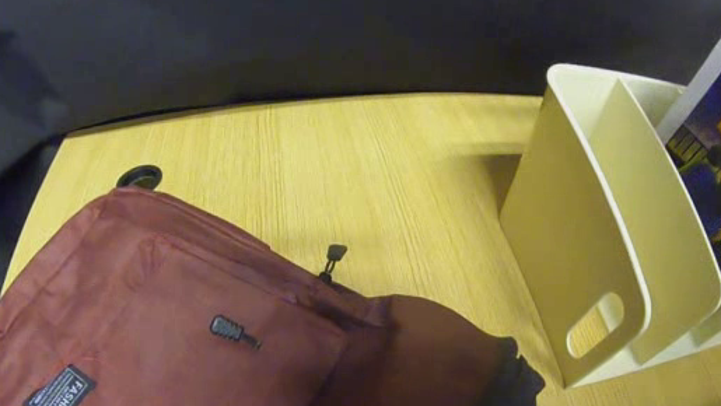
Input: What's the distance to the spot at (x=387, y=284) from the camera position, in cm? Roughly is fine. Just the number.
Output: 39
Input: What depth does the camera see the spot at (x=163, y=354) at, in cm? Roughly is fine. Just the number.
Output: 27
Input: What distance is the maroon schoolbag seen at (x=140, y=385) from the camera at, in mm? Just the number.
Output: 250
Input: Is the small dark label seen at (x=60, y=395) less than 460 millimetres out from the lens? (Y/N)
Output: Y
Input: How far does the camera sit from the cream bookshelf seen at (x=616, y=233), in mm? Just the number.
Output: 266
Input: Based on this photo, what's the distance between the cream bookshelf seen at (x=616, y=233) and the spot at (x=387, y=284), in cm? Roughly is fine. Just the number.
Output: 21
